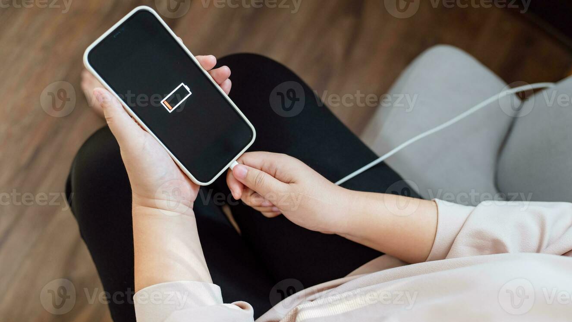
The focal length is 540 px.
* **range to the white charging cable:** 55.4 centimeters
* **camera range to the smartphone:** 44.4 centimeters
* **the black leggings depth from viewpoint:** 51.3 centimeters
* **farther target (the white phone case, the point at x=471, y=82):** the point at x=471, y=82
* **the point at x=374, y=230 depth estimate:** 46.3 centimeters
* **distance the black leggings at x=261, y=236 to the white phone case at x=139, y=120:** 15.5 centimeters
